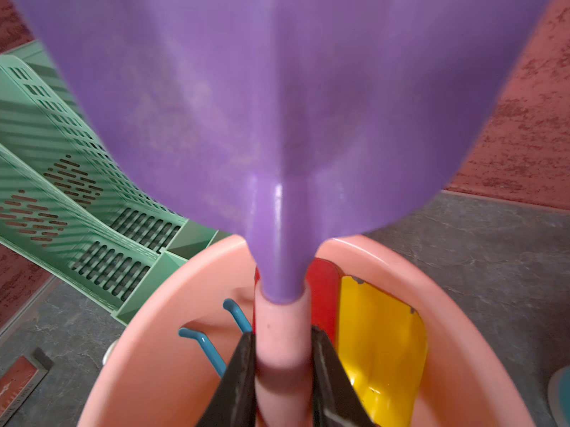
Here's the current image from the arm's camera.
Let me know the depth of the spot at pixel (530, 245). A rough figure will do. 0.32 meters
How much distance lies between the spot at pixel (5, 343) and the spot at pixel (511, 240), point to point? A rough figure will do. 0.75 meters
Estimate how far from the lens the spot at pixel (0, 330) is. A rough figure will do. 0.40 meters
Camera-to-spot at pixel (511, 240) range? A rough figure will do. 0.33 meters
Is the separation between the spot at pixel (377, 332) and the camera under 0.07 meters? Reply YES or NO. NO
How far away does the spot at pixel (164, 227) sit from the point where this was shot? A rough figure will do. 0.45 meters
